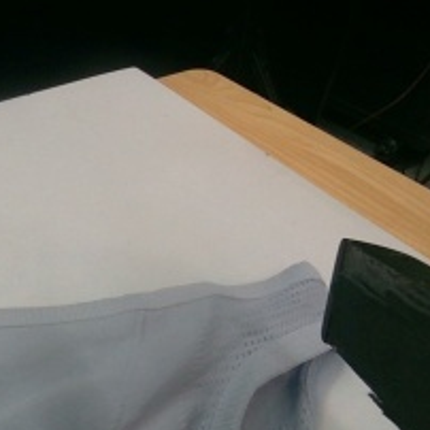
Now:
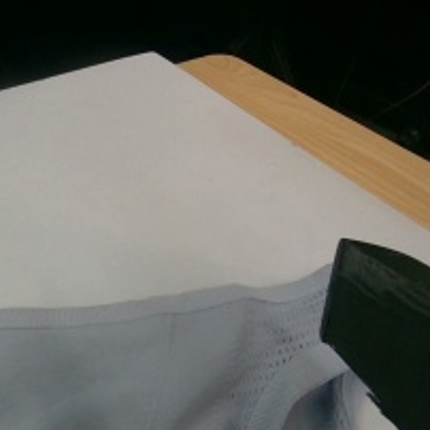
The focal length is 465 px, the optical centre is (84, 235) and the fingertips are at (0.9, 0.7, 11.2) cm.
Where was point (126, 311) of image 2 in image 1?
[102, 308]
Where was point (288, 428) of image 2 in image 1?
[253, 415]
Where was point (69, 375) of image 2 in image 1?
[47, 367]
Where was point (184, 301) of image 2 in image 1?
[156, 298]
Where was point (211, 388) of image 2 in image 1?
[179, 377]
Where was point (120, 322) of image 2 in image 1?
[95, 318]
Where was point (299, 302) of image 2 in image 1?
[265, 298]
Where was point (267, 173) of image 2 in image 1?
[241, 181]
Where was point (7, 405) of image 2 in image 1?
out of view
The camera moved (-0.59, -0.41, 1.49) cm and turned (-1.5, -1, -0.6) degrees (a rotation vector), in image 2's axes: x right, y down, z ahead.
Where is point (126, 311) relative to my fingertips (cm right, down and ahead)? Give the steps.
In image 1: (102, 308)
Lens distortion: small
With the camera's turn undone = (102, 308) rotated by (1.5, 1, 0.6) degrees = (109, 296)
Shift in x = 109 - 126 = -17 px
Pixels from centre = 109 - 84 = 25 px
Depth = (focal length * move right - pixels from centre * move ahead) / shift = (465 * (-0.59) - 25 * 1.49) / (-17) = (-274.35 - 37.25) / (-17) = -311.6 / (-17) = 18.3 cm
Right of the camera = (x - centre x) * depth / focal length = (126 - 84) * 18.3 / 465 = 1.7 cm
Down from the camera = (y - centre y) * depth / focal length = (311 - 235) * 18.3 / 465 = 3.0 cm
From the fingertips = (right, down, depth) - fingertips = (1.7, 3.0, 18.3) - (0.9, 0.7, 11.2) = (0.8, 2.3, 7.1) cm
Between the fingers? no
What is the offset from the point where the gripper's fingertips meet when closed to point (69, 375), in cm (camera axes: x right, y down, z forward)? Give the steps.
In image 1: (47, 367)
Lens distortion: small
With the camera's turn undone = (47, 367) rotated by (1.5, 1, 0.6) degrees = (54, 353)
Shift in y = 353 - 375 = -22 px
Pixels from centre = 353 - 235 = 118 px
Depth = (focal length * move down - pixels from centre * move ahead) / shift = (465 * (-0.41) - 118 * 1.49) / (-22) = (-190.65 - 175.82) / (-22) = -366.47 / (-22) = 16.7 cm
Right of the camera = (x - centre x) * depth / focal length = (69 - 84) * 16.7 / 465 = -0.5 cm
Down from the camera = (y - centre y) * depth / focal length = (375 - 235) * 16.7 / 465 = 5.0 cm
From the fingertips = (right, down, depth) - fingertips = (-0.5, 5.0, 16.7) - (0.9, 0.7, 11.2) = (-1.4, 4.3, 5.5) cm
Between the fingers? no
